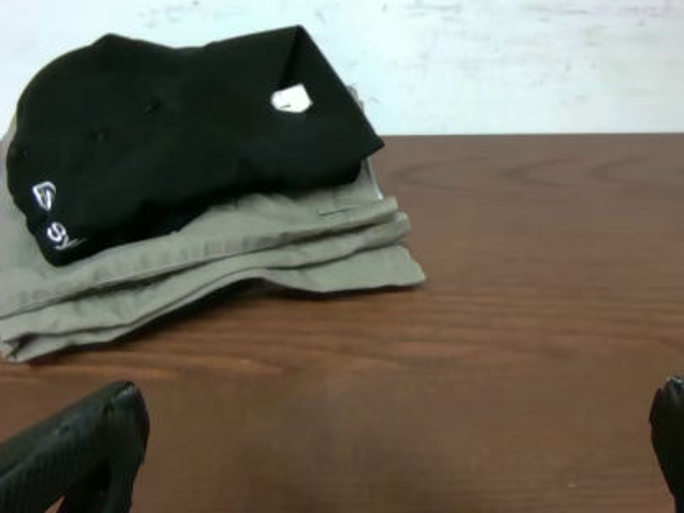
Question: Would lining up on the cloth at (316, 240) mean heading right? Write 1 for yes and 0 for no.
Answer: 0

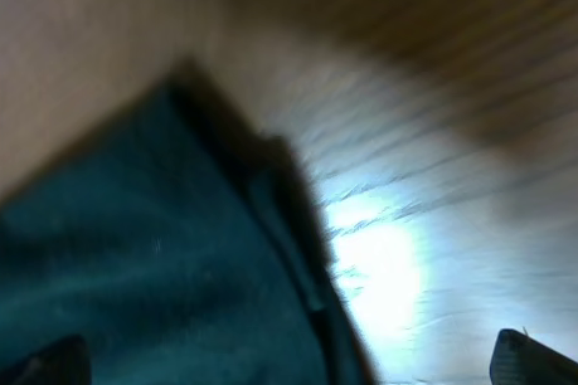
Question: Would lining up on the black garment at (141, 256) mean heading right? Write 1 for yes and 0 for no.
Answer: 0

